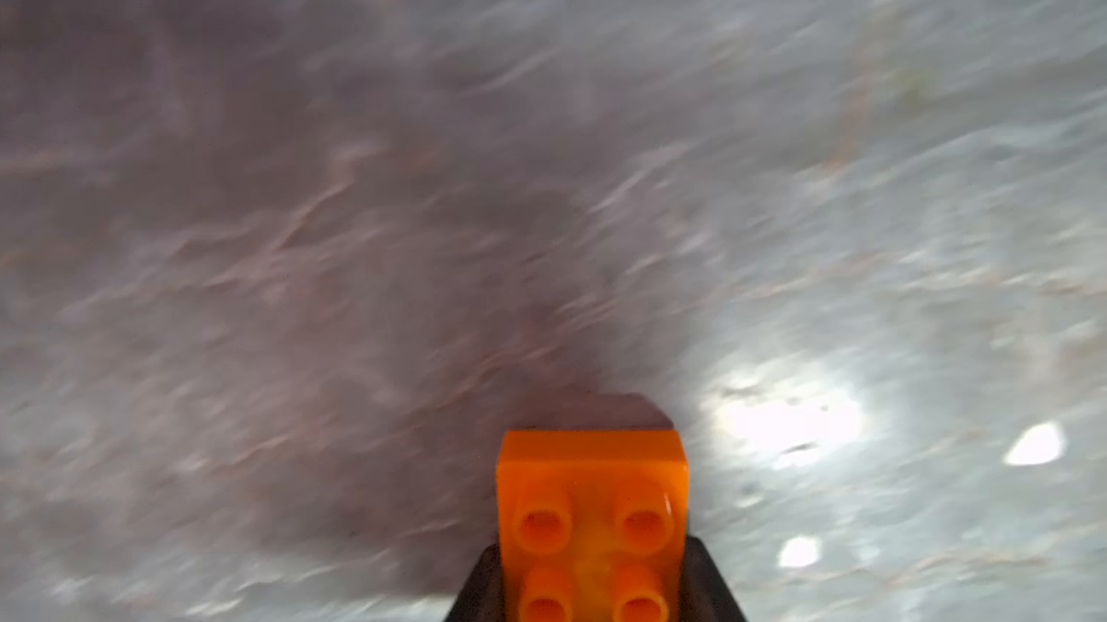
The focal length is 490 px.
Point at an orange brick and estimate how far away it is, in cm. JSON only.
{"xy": [593, 489], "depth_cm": 8.2}
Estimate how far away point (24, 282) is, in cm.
8.0
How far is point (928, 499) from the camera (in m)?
0.096
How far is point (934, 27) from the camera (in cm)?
7.3
